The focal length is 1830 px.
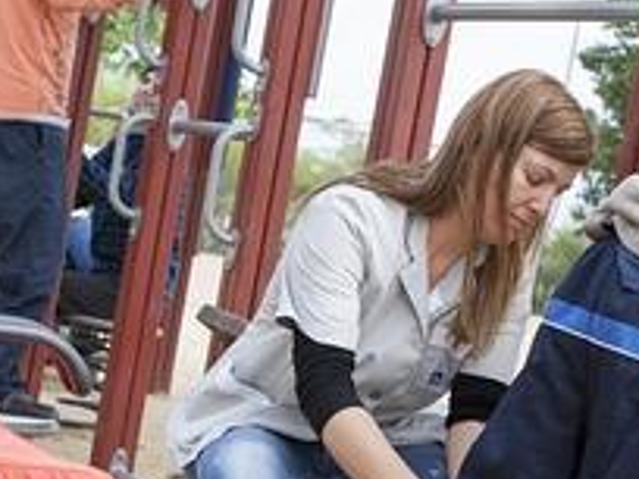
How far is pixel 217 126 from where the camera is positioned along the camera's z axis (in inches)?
157

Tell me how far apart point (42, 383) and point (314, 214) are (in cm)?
365

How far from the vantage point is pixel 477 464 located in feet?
7.24

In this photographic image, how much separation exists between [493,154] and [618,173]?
187 millimetres

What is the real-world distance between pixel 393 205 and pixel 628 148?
12.8 inches

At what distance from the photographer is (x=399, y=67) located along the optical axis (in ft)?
11.3

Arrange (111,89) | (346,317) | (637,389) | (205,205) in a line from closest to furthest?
(637,389) < (346,317) < (205,205) < (111,89)

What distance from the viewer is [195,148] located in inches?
199

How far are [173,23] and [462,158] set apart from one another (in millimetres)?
1864

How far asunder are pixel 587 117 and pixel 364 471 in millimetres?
554

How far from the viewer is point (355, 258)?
2.45 m

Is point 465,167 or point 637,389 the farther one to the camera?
point 465,167

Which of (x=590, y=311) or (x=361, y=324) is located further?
(x=361, y=324)

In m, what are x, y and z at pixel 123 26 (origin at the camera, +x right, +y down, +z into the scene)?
(-2.52, -2.74, 23.57)

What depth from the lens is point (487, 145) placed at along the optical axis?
8.06 feet

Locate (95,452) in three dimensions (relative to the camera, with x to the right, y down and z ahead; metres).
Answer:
(-0.50, 0.48, 4.10)

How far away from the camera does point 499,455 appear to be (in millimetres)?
2182

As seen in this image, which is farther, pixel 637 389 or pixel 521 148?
pixel 521 148

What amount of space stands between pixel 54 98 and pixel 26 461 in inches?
122

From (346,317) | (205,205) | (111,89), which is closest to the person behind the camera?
(346,317)

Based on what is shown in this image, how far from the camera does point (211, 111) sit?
568 centimetres

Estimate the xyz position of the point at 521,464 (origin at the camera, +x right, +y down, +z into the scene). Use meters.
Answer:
(0.24, 0.26, 2.16)

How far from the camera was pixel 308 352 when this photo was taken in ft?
7.76
